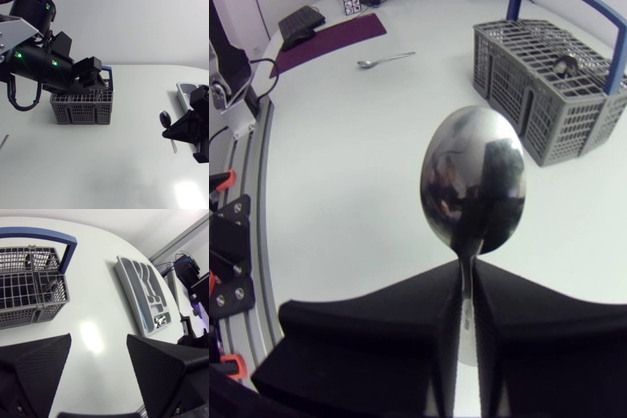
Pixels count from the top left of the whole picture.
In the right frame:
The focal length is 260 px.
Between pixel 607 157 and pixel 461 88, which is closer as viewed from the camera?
pixel 607 157

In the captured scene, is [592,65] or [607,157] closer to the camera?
[592,65]

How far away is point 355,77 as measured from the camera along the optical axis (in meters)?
0.492

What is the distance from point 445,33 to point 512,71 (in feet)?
1.264

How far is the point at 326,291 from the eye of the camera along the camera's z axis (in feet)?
0.929

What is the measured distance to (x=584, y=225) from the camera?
0.271m

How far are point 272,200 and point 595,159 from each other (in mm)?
485

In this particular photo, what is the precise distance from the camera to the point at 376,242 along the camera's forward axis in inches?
11.95

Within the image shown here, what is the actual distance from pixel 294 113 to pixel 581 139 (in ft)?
1.653

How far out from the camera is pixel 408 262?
0.287 metres

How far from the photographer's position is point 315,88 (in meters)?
0.497

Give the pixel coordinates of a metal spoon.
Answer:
(472, 191)

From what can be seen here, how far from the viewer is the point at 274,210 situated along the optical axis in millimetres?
352

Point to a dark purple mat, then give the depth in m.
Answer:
[331,33], 0.671 m

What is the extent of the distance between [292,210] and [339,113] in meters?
0.195

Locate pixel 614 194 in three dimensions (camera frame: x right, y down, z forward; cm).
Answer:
(26.2, -1.7, 28.3)

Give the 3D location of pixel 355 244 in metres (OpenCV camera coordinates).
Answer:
(-0.074, 0.042, 0.306)

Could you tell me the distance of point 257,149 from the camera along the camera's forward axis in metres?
0.384

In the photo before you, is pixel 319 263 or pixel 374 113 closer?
pixel 319 263
